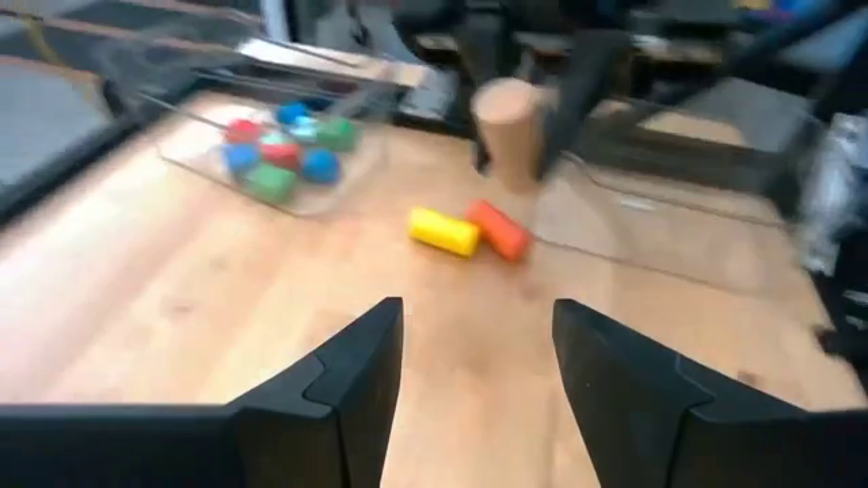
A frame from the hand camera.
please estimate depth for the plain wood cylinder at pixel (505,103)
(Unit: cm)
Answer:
It's 21.5 centimetres away.
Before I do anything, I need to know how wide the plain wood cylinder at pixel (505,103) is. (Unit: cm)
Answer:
The plain wood cylinder at pixel (505,103): about 3.0 centimetres.
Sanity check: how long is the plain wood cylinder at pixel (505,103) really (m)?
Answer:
It's about 0.057 metres long.
